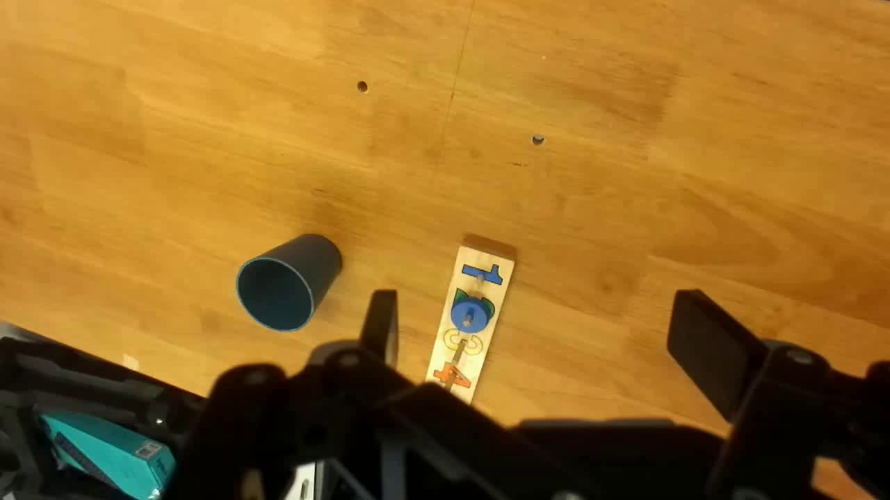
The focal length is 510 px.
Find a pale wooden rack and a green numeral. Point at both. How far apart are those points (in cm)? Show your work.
Pale wooden rack: at (475, 361), depth ≈ 52.0 cm
Green numeral: at (489, 307), depth ≈ 48.8 cm
Difference in the image plane ≈ 6.0 cm
Depth difference = 52.0 - 48.8 = 3.2 cm
Total distance = √(difference in the image plane² + depth difference²) = √(6.0² + 3.2²) = 6.8 cm
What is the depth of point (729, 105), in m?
0.38
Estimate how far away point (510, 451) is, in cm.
7.9
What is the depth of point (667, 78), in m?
0.38
